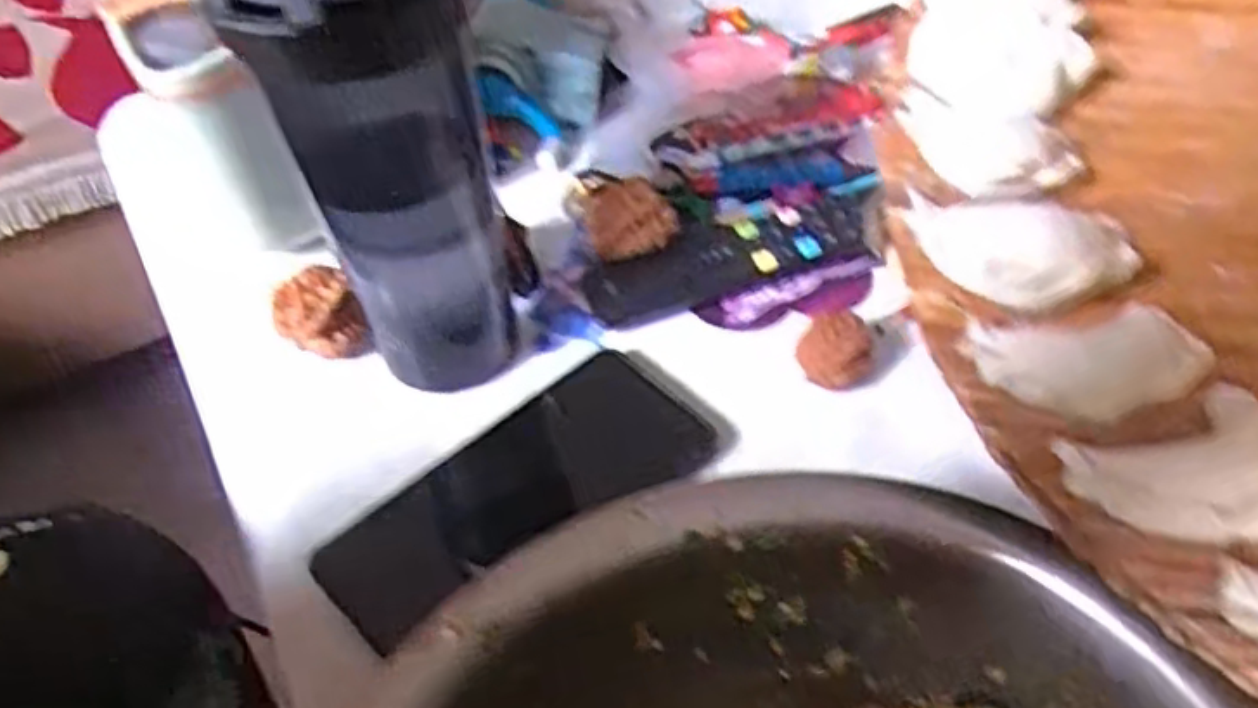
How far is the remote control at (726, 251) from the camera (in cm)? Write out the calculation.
Opposite edges: (581, 297), (871, 199)
Real size across the line of sight ~ 14.8 cm
Size in the image = sqrt((871 - 581)**2 + (297 - 199)**2) = 306 px
Focal length ~ 960 px
Depth = focal length * real size / size in the image = 960 * 14.8 / 306 = 46.4 cm
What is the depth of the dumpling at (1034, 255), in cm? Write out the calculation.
Opposite edges: (922, 254), (1141, 261)
Real size across the line of sight ~ 6.3 cm
Size in the image = sqrt((1141 - 922)**2 + (261 - 254)**2) = 219 px
Depth = focal length * real size / size in the image = 960 * 6.3 / 219 = 27.6 cm
